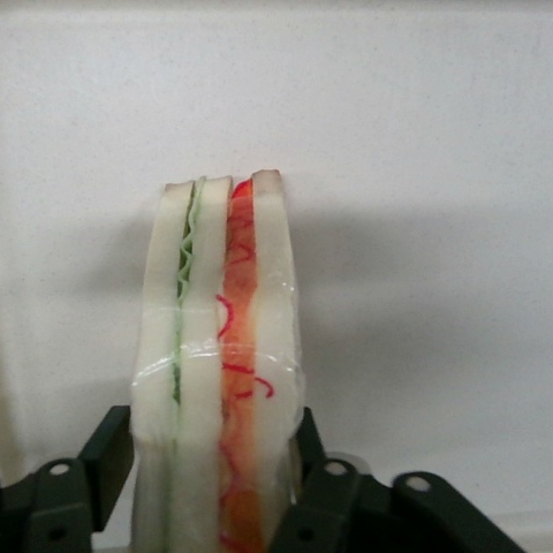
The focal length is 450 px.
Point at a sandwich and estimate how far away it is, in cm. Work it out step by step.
Position in the image: (218, 346)
Endpoints: (136, 361), (300, 361)
Size in pixels = 300 − 136 = 164 px
True size ≈ 4.5 cm
Distance from the camera = focal length × true size ÷ size in pixels = 450 × 4.5 ÷ 164 = 12.3 cm
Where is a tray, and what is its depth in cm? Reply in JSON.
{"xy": [429, 138], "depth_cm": 18.3}
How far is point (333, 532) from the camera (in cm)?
8.5
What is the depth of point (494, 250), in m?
0.197
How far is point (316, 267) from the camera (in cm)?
19.2
